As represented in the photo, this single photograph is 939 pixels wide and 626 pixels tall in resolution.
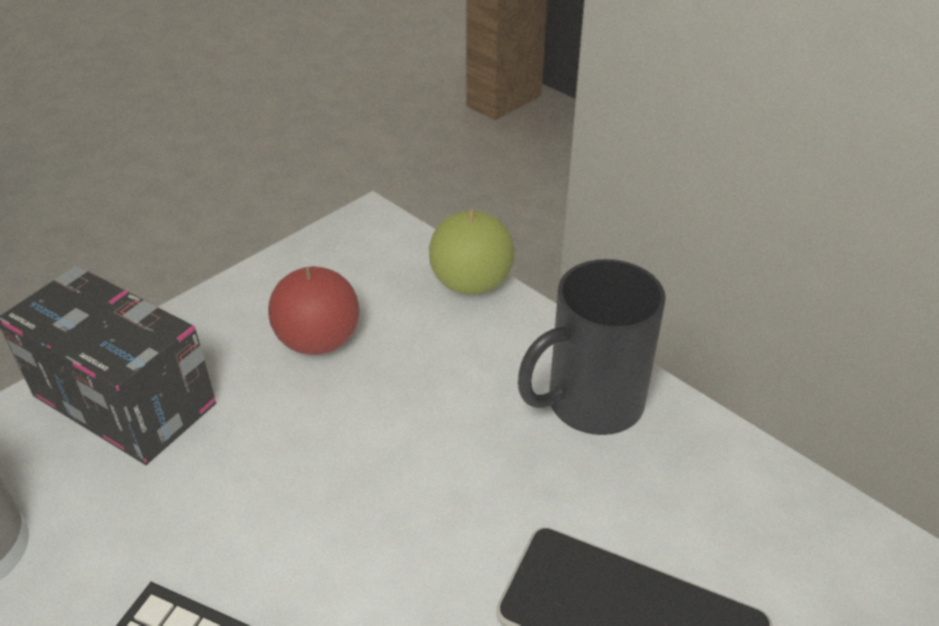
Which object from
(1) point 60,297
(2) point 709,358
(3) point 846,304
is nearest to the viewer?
(1) point 60,297

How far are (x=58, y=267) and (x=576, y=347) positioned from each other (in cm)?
197.3

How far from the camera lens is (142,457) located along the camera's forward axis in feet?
2.087

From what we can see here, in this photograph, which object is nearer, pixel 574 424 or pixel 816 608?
pixel 816 608

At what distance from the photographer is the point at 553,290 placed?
2.188m

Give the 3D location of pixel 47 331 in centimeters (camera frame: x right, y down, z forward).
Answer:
(-29.1, 1.2, 62.7)

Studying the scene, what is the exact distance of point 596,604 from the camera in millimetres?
554

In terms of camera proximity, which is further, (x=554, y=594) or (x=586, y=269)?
(x=586, y=269)

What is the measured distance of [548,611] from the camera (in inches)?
21.70

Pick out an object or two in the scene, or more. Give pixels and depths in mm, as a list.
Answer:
- mug (597, 354): 610 mm

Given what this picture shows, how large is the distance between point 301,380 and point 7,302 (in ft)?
5.730

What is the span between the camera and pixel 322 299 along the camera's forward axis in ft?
2.243

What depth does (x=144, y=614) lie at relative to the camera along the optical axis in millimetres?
540

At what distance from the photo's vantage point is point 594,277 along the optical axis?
0.653m

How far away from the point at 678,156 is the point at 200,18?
8.966 feet

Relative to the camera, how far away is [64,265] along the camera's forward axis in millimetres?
2260

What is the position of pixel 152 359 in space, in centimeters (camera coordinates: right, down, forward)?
(-21.2, 3.1, 60.7)

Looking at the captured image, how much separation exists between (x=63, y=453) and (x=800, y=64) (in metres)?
0.726
